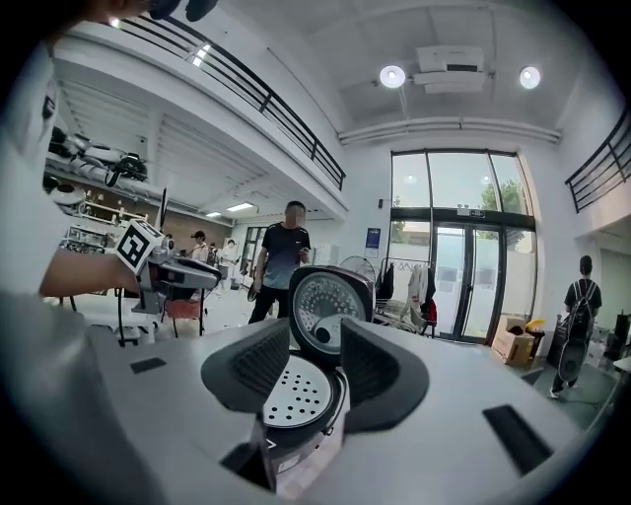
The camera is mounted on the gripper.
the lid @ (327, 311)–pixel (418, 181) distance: 398 cm
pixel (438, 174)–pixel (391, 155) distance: 132 cm
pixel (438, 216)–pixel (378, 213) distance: 135 cm
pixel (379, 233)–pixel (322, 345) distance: 319 cm
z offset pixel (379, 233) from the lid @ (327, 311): 281 cm
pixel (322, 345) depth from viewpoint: 39 cm
